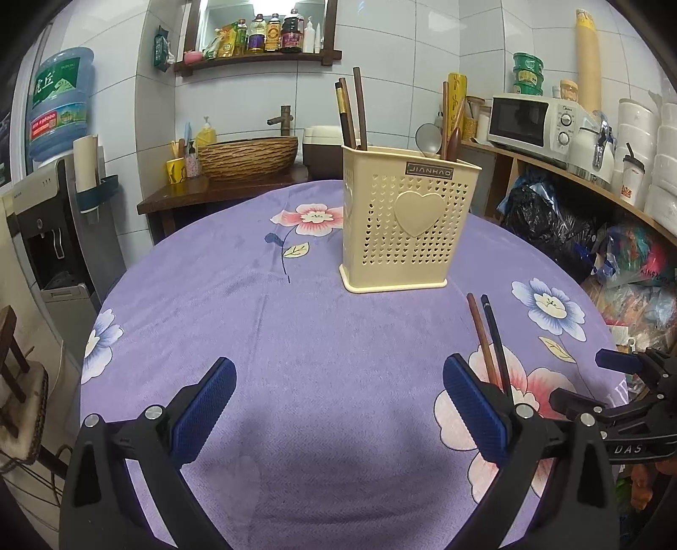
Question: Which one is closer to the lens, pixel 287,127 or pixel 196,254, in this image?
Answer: Pixel 196,254.

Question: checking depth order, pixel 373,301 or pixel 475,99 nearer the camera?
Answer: Pixel 373,301.

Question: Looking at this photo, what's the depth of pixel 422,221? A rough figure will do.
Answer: ~10 inches.

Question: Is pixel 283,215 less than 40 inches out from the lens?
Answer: Yes.

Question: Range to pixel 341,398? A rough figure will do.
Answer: ~7 inches.

